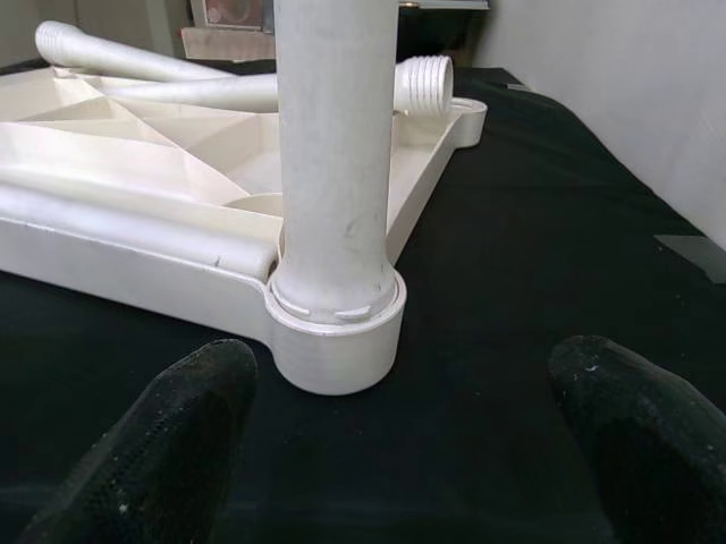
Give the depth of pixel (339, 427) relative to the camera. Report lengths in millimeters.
192 millimeters.
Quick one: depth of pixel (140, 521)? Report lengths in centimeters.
5.9 centimeters.
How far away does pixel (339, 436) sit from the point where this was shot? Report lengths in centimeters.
18.9 centimeters.
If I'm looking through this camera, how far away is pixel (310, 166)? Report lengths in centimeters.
15.2 centimeters.
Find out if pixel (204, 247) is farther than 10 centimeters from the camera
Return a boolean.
True
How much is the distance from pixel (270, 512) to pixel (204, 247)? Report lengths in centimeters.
11.1 centimeters.
